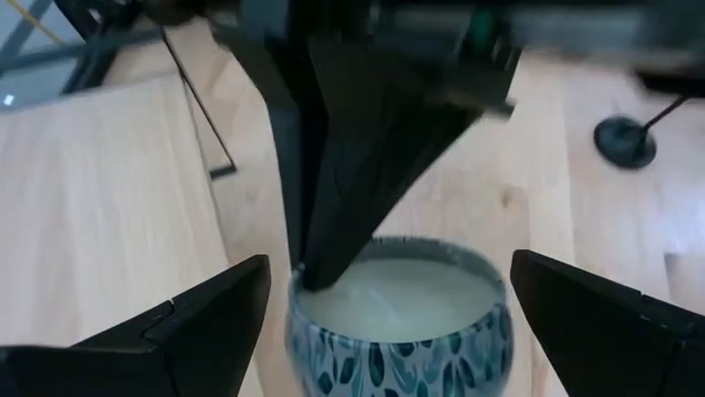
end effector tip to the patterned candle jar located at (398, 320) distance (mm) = 19
